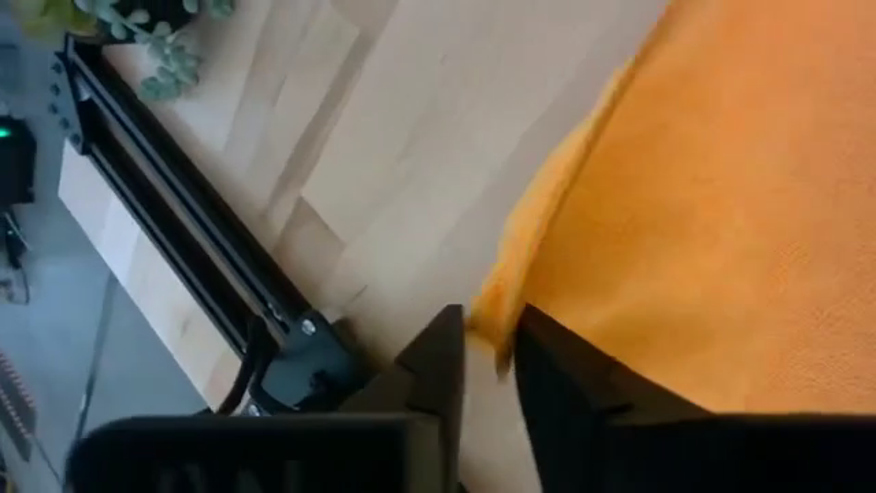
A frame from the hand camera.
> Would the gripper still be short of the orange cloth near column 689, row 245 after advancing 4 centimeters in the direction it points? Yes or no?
yes
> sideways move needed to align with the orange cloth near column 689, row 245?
right: 8.7 centimeters
